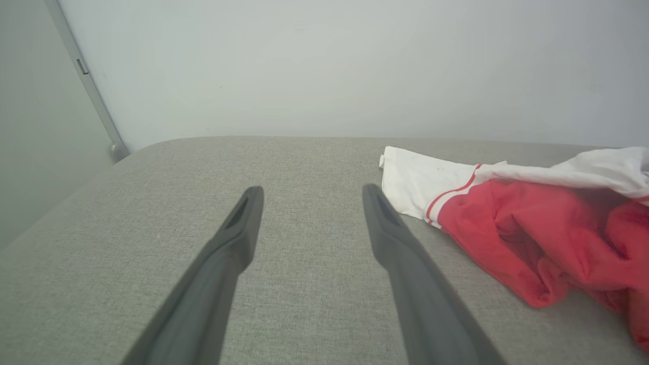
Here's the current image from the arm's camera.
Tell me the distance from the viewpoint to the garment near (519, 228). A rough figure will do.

Along the camera's viewing axis, the garment near (519, 228) is 190 millimeters out.

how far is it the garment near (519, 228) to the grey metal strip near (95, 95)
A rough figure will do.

A string stretched from the garment near (519, 228) to the grey metal strip near (95, 95) would measure 883 millimeters.

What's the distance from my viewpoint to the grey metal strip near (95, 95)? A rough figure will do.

The image puts the grey metal strip near (95, 95) at a depth of 603 millimeters.

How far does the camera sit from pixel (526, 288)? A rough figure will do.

Along the camera's viewing axis, pixel (526, 288) is 176 millimeters out.

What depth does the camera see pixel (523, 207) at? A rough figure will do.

Seen from the camera, pixel (523, 207) lies at a depth of 199 millimeters.

